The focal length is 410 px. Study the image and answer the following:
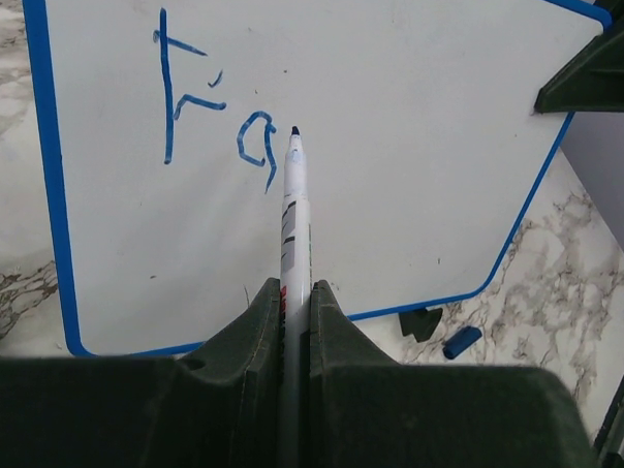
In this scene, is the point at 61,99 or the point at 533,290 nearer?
the point at 61,99

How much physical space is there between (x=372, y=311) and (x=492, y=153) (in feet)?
0.425

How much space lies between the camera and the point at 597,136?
53.6 centimetres

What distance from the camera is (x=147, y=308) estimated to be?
0.198 m

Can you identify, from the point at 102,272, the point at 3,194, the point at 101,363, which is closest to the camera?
the point at 101,363

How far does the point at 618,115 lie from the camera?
51.3 centimetres

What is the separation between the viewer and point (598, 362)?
1.436ft

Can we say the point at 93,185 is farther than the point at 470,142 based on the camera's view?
No

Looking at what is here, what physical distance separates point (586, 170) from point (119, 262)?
60.7 cm

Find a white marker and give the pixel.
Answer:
(292, 220)

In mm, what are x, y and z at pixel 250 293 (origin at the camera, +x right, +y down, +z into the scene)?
(-34, 33, 223)

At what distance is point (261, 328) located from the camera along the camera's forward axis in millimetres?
98

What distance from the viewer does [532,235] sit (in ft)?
1.469

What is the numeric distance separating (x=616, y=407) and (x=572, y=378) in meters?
0.077

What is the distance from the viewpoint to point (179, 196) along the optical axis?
17.7cm

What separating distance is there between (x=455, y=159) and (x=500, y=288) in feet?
0.683

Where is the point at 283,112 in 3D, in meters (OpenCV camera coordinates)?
(-0.012, -0.053, 0.178)

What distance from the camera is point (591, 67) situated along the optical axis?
23.9 centimetres
